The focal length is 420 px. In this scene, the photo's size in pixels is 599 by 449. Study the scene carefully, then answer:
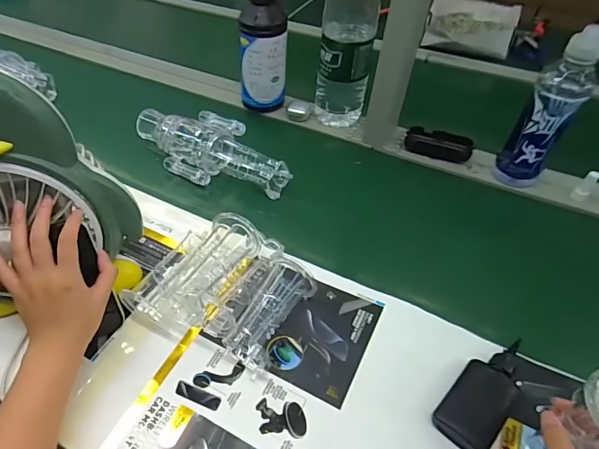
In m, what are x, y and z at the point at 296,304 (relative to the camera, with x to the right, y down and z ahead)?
(-0.006, 0.101, 0.524)

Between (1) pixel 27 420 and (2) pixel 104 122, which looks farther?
(2) pixel 104 122

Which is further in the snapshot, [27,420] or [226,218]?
[226,218]

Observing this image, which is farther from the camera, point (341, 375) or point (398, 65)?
point (398, 65)

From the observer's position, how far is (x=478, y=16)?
3.930 feet

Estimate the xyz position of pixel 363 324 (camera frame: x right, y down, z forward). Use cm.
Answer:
(7.6, 12.3, 51.7)

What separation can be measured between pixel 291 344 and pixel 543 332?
667 mm

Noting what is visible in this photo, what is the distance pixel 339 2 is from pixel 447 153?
31.3cm

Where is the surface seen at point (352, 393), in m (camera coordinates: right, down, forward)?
(0.056, 0.186, 0.458)

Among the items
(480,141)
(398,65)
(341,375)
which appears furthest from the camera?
(480,141)

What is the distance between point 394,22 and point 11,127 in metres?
0.53

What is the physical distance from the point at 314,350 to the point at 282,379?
0.169ft

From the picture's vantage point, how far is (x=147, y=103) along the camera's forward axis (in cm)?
85.0

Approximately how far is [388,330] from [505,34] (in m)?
0.84

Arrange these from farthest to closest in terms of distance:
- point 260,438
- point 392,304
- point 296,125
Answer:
point 296,125
point 392,304
point 260,438

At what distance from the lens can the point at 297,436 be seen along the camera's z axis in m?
0.42

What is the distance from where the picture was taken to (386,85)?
0.70 metres

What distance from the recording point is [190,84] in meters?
0.90

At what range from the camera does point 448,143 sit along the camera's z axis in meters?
0.77

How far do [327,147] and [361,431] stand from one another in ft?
1.84

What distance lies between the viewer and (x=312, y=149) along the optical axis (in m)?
0.88

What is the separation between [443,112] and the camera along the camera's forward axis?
3.917 ft

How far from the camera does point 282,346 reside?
490mm
